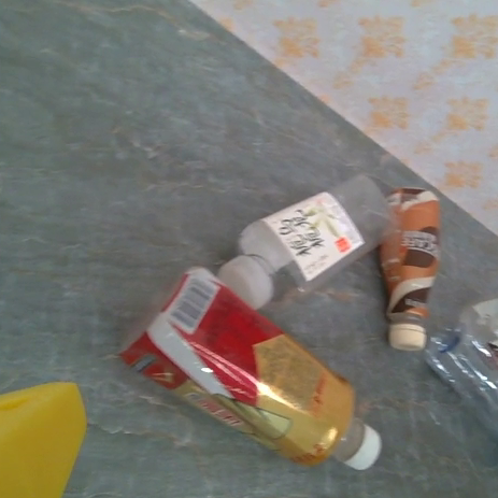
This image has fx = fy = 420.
- How far are the pincers' tips from the white-labelled bottle at (x=310, y=237)?
- Around 24.4 cm
- My fingers vs the brown-labelled bottle at (x=410, y=259): how far apart, left to right?
- 11.2 cm to the right
- How far ahead of the fingertips is the brown-labelled bottle at (x=410, y=259), measured along the gripper's pointing direction?
- Around 29.6 cm
- Please find the distance between the red-and-gold bottle at (x=245, y=382) and the gripper's fingertips.
- Around 15.0 cm
